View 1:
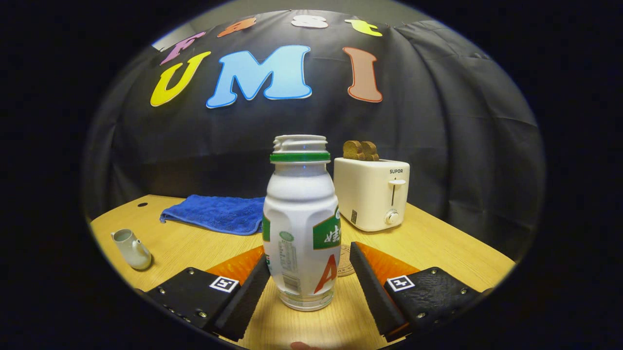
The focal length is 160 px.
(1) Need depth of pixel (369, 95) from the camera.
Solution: around 429 mm
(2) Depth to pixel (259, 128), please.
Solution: around 399 mm
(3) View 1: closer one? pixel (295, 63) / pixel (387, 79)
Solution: pixel (295, 63)
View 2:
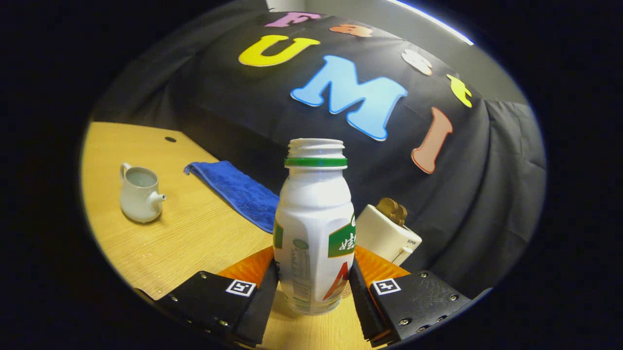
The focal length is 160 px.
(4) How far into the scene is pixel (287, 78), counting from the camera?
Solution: around 410 mm
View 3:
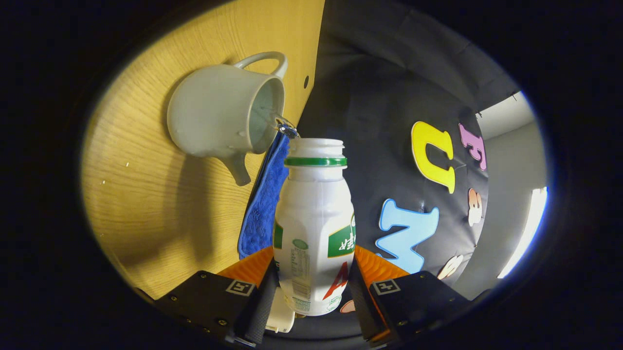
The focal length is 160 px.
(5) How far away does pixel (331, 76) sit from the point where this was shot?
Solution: around 512 mm
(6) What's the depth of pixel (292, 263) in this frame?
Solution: around 86 mm
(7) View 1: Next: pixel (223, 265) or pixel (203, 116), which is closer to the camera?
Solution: pixel (223, 265)
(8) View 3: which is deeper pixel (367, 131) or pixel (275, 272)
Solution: pixel (367, 131)
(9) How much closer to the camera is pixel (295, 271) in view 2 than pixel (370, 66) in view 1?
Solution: 320 mm
